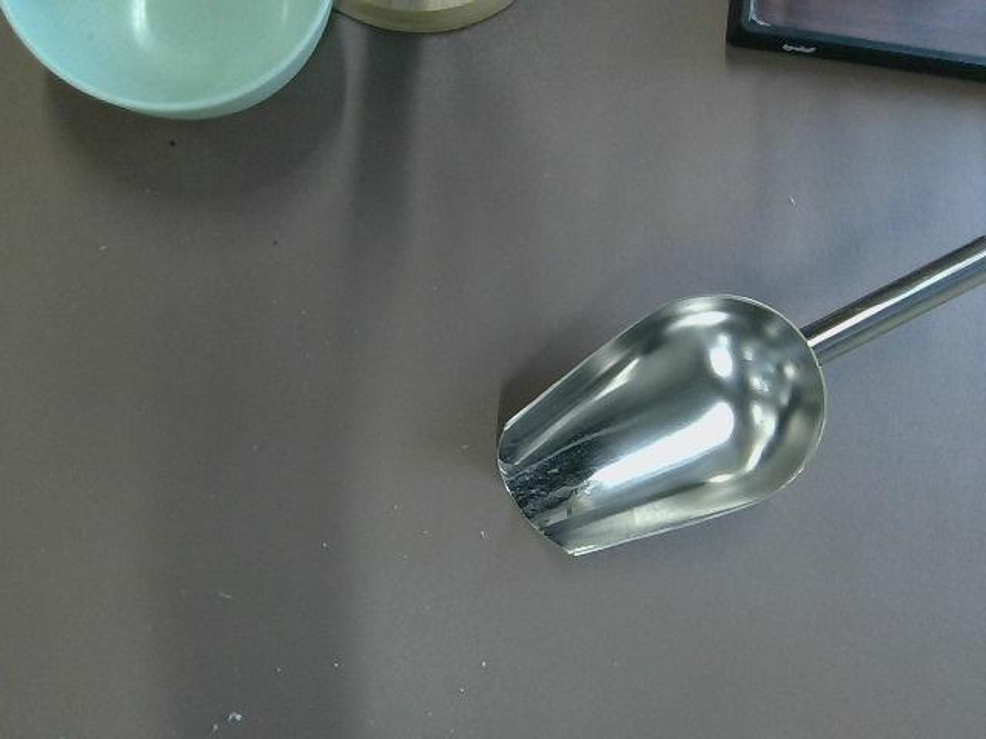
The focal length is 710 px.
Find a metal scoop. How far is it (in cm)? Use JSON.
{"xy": [669, 424], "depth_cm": 35.6}
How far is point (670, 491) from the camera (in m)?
0.36
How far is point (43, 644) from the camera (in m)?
0.36
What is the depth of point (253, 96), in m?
0.32
